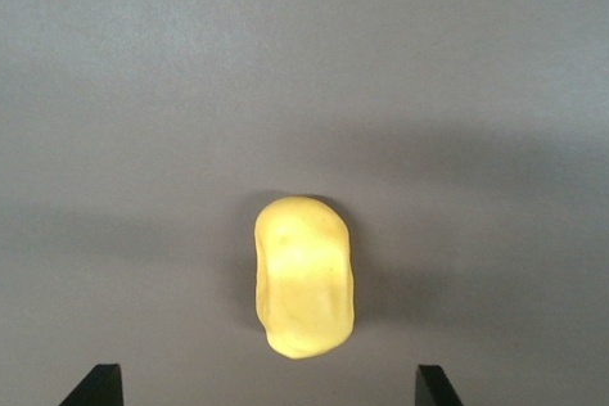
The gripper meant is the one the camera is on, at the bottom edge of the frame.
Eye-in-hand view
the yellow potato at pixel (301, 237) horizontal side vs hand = right
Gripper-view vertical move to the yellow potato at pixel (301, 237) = up
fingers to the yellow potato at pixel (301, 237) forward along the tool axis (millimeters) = 98
